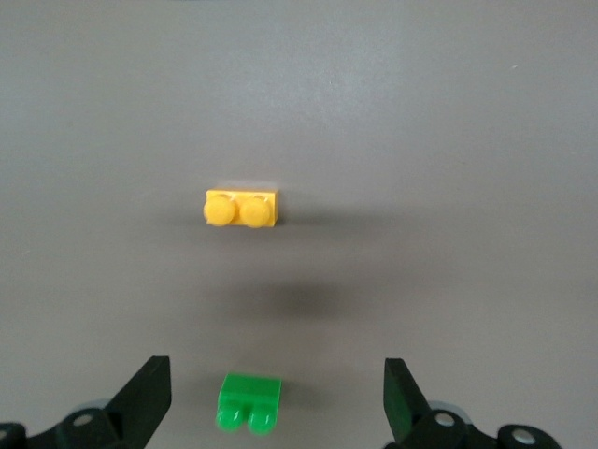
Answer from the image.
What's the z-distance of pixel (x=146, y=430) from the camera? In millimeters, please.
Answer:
126
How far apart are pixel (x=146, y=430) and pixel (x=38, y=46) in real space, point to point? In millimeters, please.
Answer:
370
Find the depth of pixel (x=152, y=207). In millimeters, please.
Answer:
366
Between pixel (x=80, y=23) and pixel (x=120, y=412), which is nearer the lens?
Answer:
pixel (x=120, y=412)
